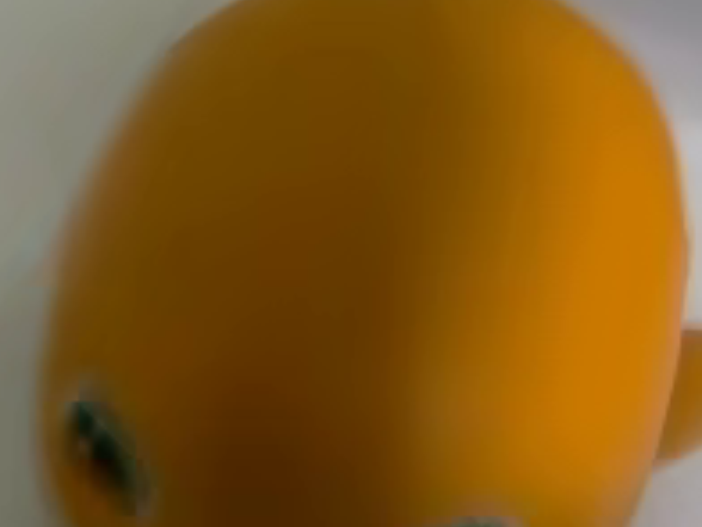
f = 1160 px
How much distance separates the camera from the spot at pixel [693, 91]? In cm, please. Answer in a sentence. The depth is 24.3 cm.
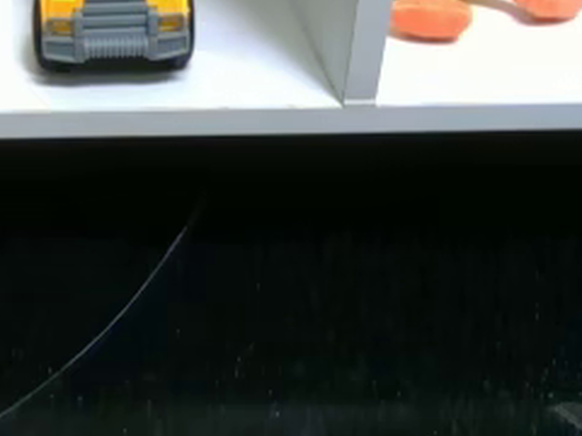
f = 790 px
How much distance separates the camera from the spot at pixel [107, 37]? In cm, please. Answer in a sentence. The depth is 28.2 cm.
